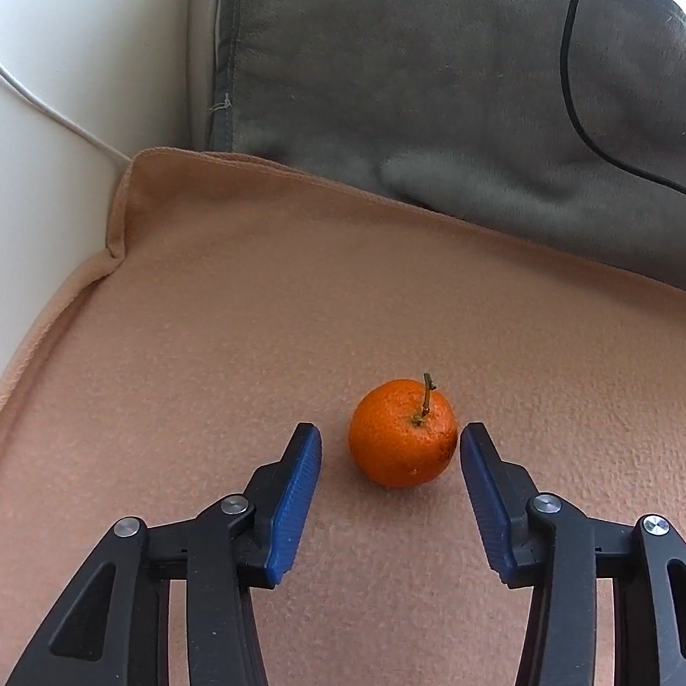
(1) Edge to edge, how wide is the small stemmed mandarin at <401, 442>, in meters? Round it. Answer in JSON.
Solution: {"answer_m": 0.04}
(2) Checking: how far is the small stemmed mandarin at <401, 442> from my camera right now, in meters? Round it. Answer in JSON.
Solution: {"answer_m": 0.11}
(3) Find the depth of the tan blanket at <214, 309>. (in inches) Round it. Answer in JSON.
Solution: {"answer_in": 6}
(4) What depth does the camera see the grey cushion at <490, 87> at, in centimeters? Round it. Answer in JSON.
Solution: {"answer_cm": 17}
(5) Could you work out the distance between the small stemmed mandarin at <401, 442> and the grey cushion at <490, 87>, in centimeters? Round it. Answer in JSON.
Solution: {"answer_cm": 18}
